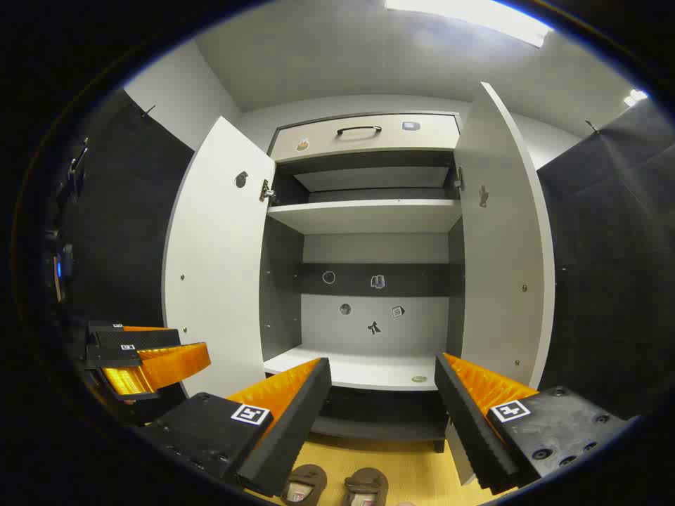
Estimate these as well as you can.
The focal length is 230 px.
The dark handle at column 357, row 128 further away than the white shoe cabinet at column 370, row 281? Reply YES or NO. NO
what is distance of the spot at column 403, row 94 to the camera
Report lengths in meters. 1.683 meters
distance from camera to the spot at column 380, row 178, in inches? 26.7 inches
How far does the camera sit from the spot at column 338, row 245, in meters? 0.771 meters
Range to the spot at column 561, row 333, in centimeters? 52.5 centimeters
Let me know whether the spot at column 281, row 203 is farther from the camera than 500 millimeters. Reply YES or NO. YES
